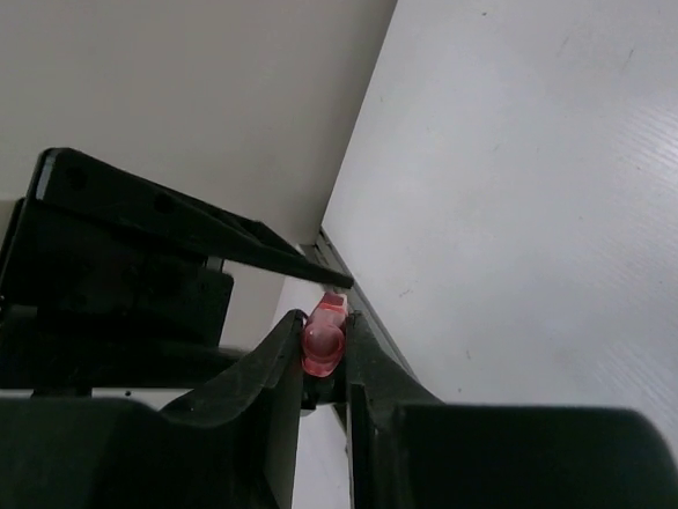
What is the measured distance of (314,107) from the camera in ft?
2.366

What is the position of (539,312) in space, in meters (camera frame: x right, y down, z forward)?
(0.176, 0.051, 0.395)

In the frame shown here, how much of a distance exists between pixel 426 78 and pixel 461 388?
1.203 feet

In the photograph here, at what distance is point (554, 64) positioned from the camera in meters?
0.396

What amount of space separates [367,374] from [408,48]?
1.928 feet

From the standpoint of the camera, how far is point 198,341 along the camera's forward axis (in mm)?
223

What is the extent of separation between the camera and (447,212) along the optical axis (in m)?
0.509

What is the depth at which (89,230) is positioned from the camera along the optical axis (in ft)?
0.595

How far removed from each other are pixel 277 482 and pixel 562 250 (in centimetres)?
36.0

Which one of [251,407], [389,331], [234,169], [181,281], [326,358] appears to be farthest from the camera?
[234,169]

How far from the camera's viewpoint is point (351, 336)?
0.117 meters

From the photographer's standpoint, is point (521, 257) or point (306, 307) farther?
point (306, 307)

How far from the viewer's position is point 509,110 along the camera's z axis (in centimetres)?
43.8

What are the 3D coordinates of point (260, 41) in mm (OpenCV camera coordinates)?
(-110, -301, 641)

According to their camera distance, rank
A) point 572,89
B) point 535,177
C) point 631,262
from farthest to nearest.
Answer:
1. point 535,177
2. point 572,89
3. point 631,262

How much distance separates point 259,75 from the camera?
2.187 ft

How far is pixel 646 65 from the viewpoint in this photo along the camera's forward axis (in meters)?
0.327

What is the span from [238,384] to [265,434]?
0.052 feet

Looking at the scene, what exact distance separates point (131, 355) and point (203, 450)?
0.144 m

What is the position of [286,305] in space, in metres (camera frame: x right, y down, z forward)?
(-0.104, 0.102, 0.899)

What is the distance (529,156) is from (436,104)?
0.159 meters

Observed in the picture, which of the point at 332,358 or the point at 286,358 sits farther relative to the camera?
the point at 332,358
